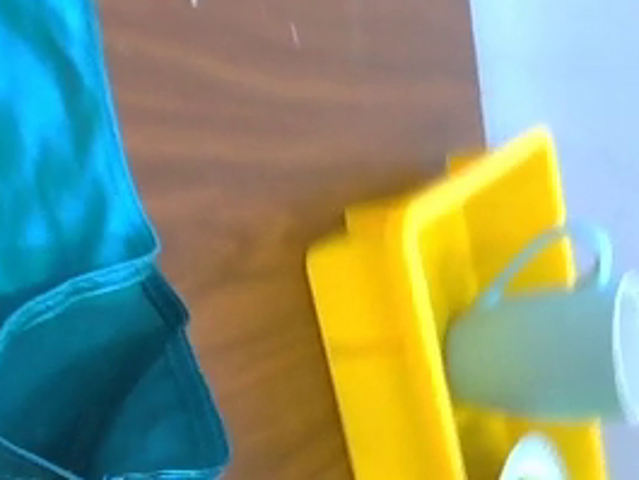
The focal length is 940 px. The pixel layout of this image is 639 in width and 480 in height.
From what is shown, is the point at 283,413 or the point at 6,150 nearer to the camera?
the point at 6,150

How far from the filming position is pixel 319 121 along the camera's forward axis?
0.504m

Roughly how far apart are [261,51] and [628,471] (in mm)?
467

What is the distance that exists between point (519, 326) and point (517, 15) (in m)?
0.295

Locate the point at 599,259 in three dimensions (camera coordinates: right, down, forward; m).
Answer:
(0.157, 0.013, 0.573)

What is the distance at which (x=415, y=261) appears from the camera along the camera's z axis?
433mm

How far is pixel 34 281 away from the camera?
1.009 ft

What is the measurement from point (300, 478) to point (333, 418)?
0.148ft

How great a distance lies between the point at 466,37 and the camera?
71.6 cm

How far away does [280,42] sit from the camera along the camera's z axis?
0.481 meters

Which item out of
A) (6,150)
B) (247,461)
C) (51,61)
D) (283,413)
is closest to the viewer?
(6,150)

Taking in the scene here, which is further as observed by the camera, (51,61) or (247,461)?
(247,461)

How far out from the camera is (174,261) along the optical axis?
1.248ft

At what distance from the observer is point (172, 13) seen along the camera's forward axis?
40.5cm

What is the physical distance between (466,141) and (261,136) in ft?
0.891

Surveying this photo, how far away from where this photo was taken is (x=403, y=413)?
452 mm

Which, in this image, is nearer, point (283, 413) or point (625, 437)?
point (283, 413)

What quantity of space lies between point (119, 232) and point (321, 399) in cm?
16.5

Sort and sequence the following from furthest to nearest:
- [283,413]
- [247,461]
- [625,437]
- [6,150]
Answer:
[625,437] → [283,413] → [247,461] → [6,150]

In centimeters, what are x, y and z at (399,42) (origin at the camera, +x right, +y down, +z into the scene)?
(4.5, -11.8, 60.9)

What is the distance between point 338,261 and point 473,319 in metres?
0.172

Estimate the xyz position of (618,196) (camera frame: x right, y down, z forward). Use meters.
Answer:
(0.215, -0.028, 0.743)

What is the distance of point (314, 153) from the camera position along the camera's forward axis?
1.631ft
